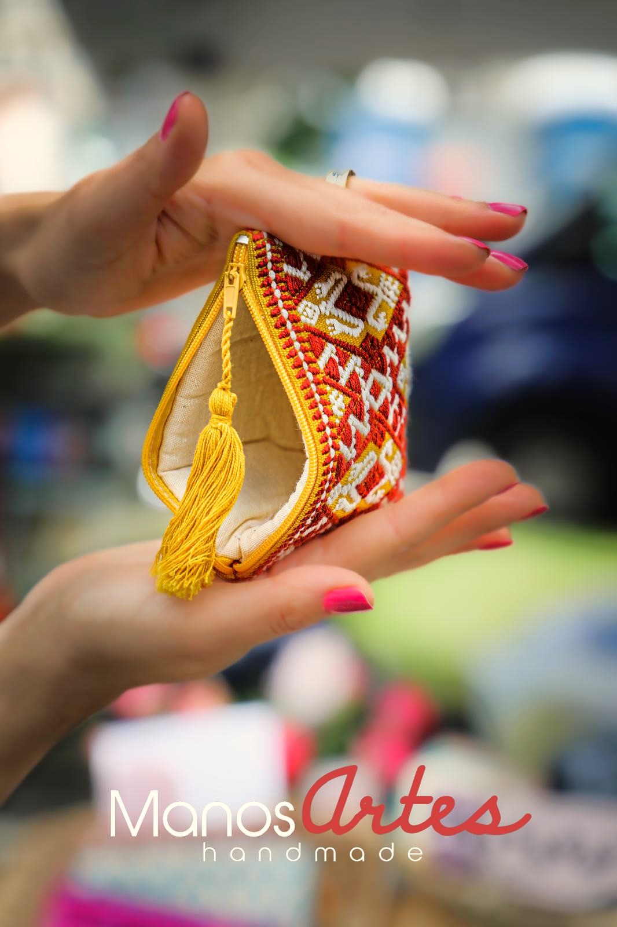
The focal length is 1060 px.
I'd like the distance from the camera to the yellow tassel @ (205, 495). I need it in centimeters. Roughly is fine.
33 cm
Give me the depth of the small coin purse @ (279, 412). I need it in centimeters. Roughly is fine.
38 cm
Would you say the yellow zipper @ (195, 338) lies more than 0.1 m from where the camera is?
Yes
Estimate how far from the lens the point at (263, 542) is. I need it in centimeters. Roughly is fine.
35 cm
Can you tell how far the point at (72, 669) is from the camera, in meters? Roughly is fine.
0.38 m
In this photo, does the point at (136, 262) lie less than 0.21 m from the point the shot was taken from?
No
